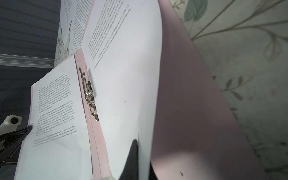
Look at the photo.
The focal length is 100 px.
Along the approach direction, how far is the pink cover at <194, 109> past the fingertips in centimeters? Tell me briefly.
Around 0.6 centimetres forward.
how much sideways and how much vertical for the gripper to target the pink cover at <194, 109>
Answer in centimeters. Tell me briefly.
Roughly 4.8 centimetres right and 3.4 centimetres up.
